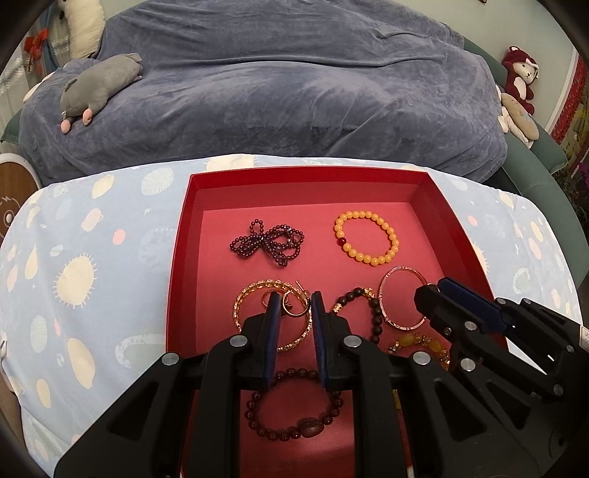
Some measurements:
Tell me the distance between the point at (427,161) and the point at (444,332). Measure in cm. 82.1cm
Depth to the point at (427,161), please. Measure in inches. 27.9in
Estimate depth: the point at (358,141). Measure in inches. 25.7in
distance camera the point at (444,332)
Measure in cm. 9.0cm
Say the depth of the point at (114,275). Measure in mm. 164mm
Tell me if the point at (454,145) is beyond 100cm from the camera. No
